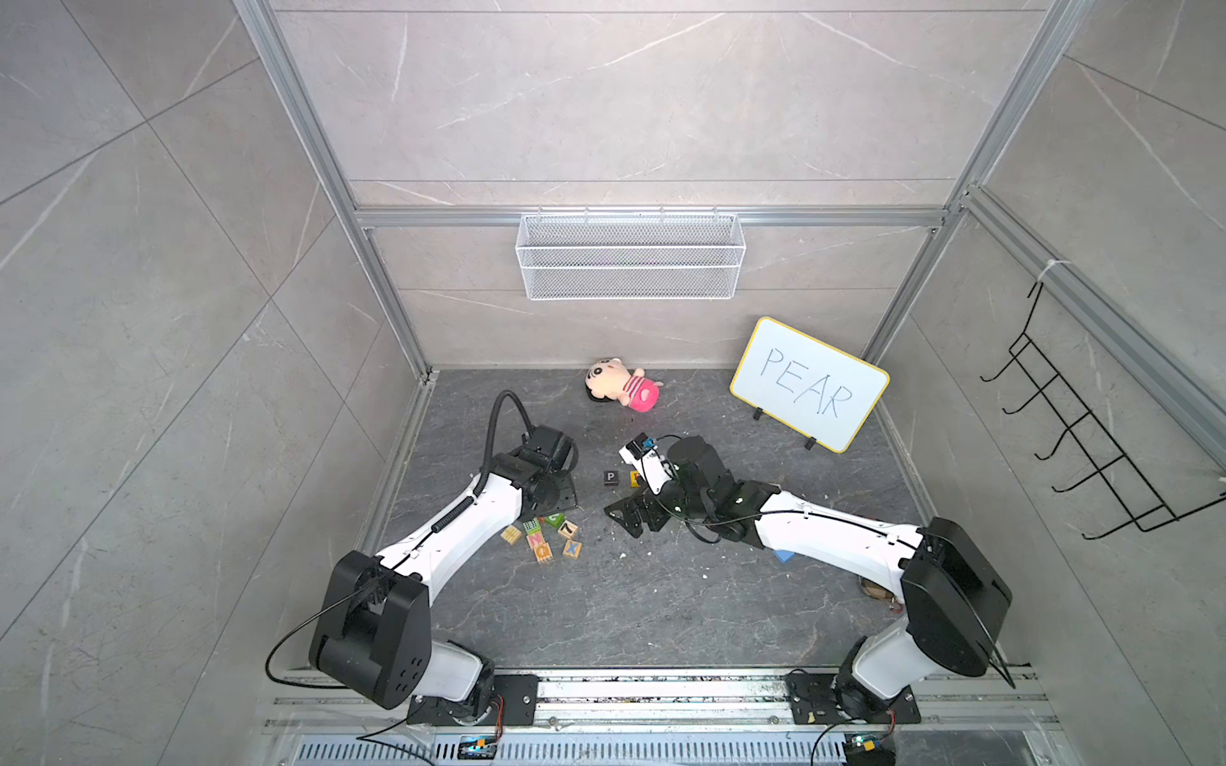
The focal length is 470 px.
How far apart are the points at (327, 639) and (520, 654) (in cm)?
42.6
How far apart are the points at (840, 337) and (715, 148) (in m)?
0.595
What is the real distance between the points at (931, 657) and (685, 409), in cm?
73.2
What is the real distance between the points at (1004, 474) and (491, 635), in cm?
96.5
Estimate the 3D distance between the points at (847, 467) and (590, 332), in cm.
68.4
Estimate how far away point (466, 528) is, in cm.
51.5
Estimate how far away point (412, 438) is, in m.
1.108
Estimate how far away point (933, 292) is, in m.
1.025
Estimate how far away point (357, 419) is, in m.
0.976
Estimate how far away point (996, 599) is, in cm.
46.9
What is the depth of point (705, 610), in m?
0.845
